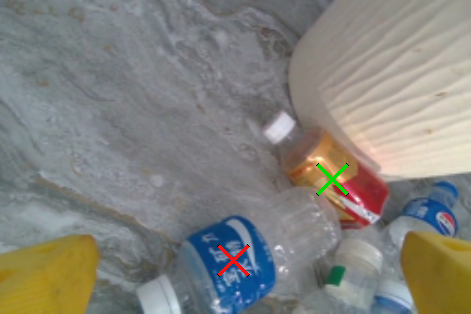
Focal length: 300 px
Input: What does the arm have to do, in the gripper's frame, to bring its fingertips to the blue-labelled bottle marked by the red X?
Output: left 0.009 m, then down 0.089 m, then forward 0.077 m
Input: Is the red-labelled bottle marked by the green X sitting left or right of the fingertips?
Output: right
